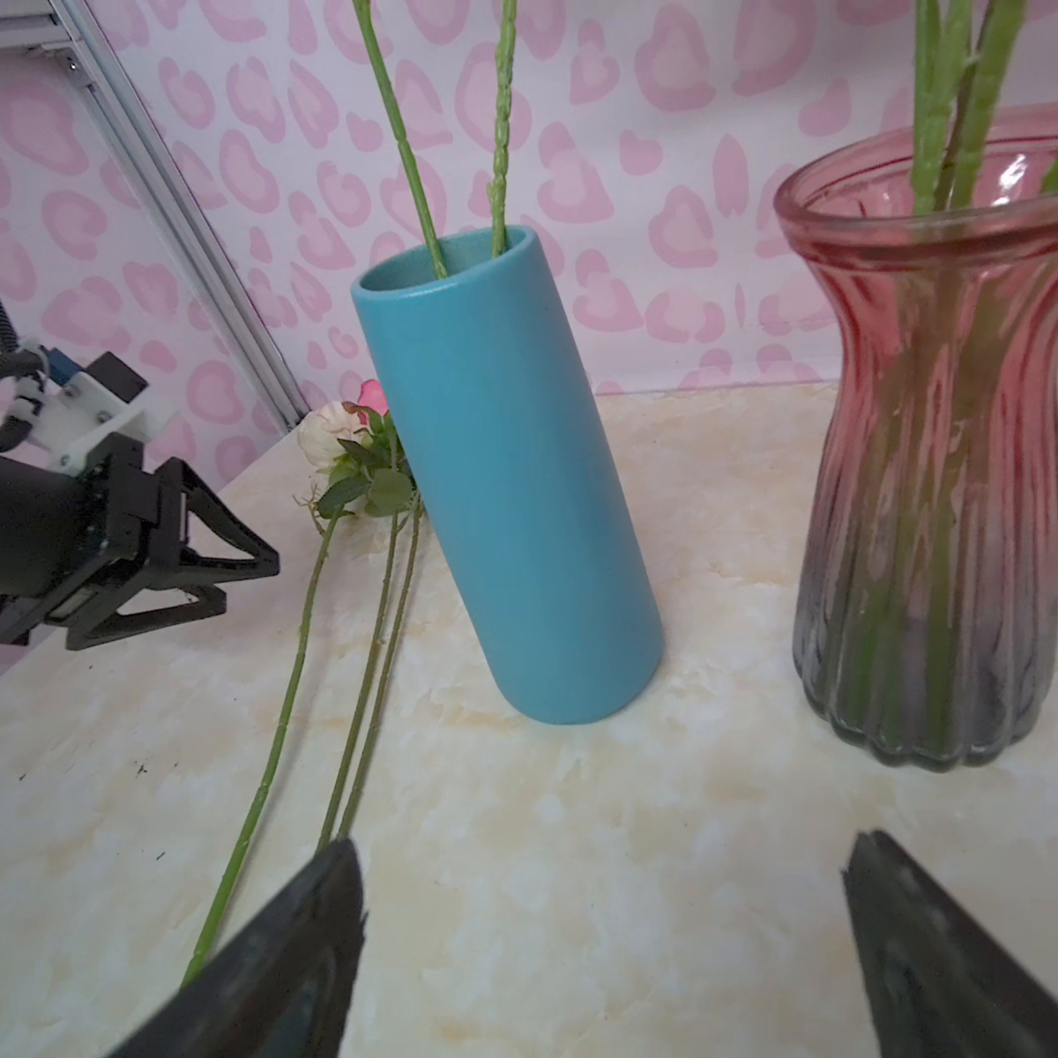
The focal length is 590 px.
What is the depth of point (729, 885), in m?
0.243
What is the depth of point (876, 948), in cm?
8.5
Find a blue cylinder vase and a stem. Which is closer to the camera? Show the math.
Blue cylinder vase: at (469, 339), depth ~ 20.2 cm
Stem: at (246, 835), depth ~ 30.9 cm
Compare the depths: 20.2 < 30.9
Closer to the camera: blue cylinder vase
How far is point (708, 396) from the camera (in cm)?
54.3
